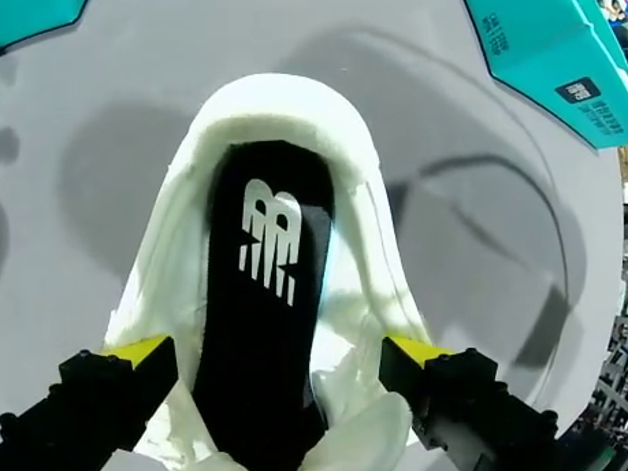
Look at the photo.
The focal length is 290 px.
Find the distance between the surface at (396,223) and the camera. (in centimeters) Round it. 20 cm
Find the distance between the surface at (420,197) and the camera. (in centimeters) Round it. 21 cm
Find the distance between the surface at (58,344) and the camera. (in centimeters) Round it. 14 cm
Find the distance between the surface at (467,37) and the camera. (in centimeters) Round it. 23 cm
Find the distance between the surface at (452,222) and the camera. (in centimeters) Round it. 22 cm
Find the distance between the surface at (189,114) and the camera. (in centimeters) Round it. 16 cm
